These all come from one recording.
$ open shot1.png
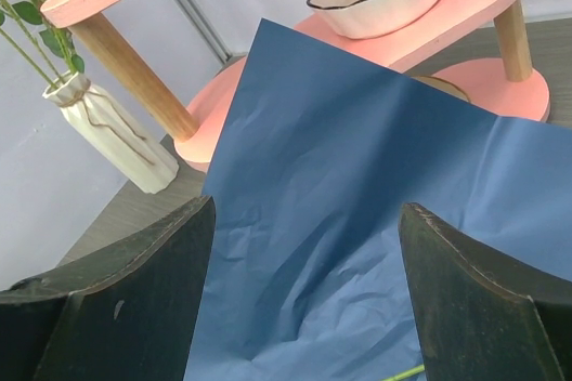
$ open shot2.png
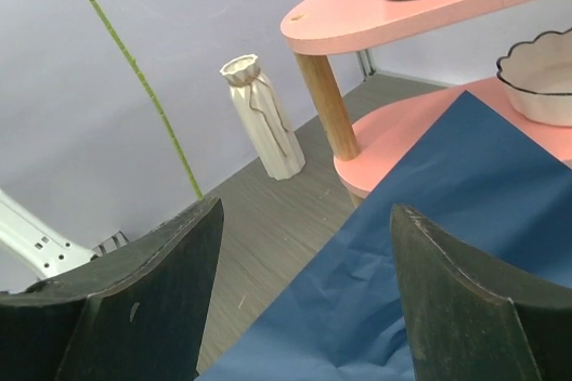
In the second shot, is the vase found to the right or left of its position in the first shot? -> right
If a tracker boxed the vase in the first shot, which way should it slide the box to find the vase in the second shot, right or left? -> right
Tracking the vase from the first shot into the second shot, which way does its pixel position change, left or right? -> right
